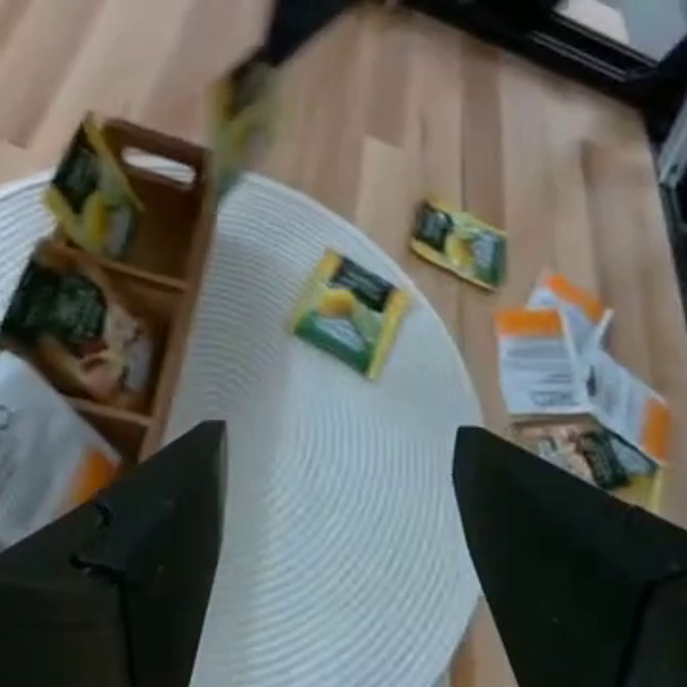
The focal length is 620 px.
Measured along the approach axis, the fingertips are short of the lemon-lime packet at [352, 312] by 29.8 centimeters.
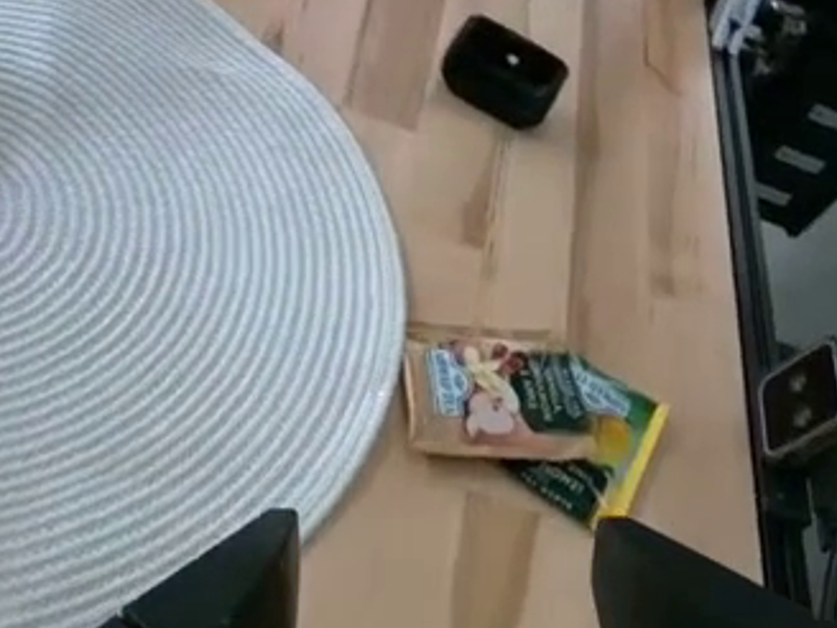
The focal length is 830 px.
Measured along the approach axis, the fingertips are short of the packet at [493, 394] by 21.7 centimeters.
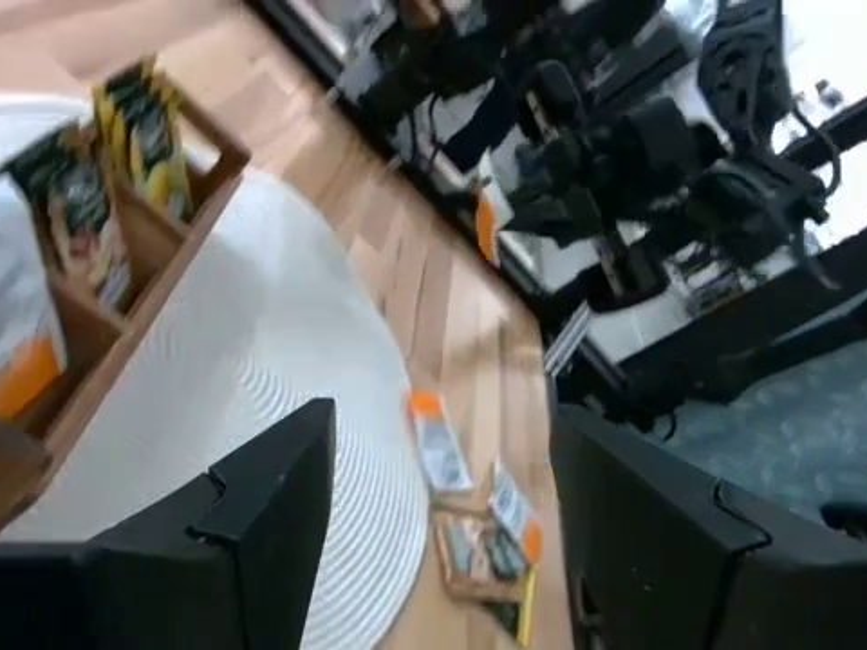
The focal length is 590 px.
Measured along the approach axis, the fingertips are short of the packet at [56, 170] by 15.9 centimeters.
